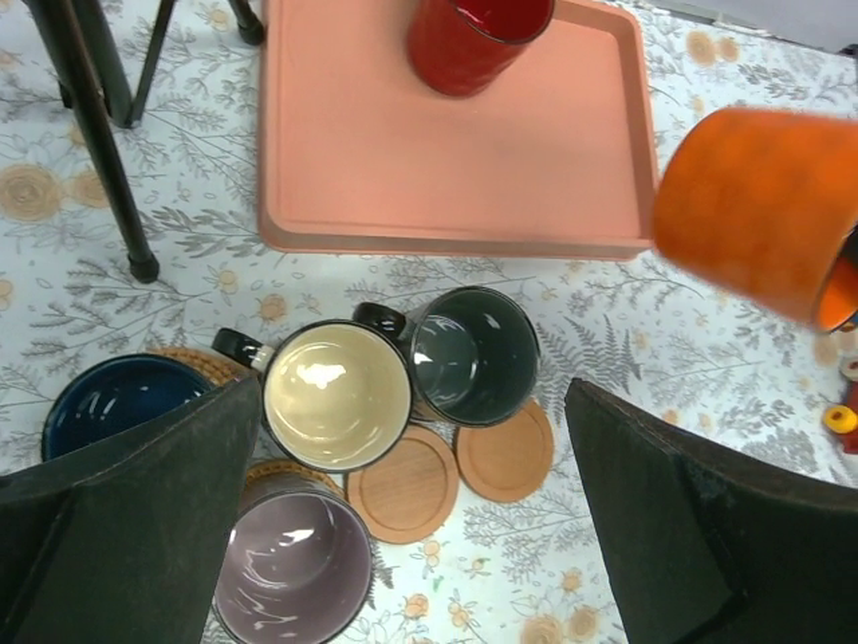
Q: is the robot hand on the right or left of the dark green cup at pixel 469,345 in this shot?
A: left
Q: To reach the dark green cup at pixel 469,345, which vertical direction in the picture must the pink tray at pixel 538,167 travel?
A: down
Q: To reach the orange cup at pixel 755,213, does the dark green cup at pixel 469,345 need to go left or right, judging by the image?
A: right
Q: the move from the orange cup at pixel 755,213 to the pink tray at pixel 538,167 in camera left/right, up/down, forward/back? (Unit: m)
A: 0.04 m left, 0.09 m up, 0.24 m forward
